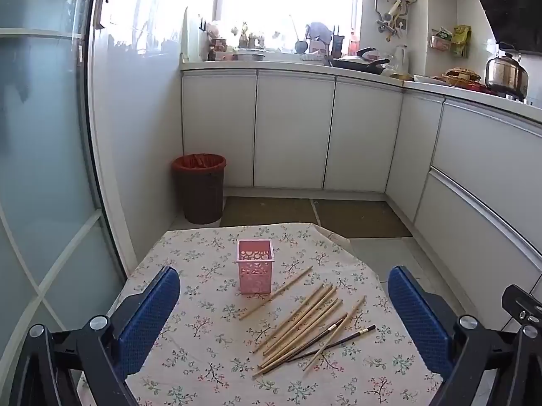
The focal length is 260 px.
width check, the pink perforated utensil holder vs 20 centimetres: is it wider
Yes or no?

no

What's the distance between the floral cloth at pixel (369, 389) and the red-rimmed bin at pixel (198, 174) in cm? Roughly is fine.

104

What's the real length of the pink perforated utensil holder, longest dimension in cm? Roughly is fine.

12

